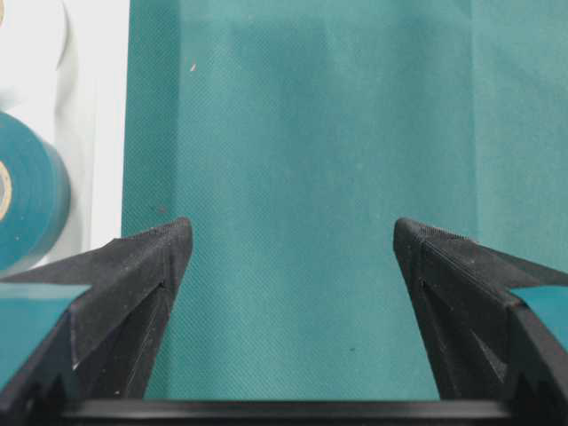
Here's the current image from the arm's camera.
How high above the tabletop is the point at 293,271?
It's 0.0 inches up.

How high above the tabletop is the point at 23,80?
Its height is 0.7 inches.

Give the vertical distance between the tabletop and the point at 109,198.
It's 1.7 inches up.

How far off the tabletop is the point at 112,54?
Its height is 1.7 inches.

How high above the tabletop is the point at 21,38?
It's 0.9 inches up.

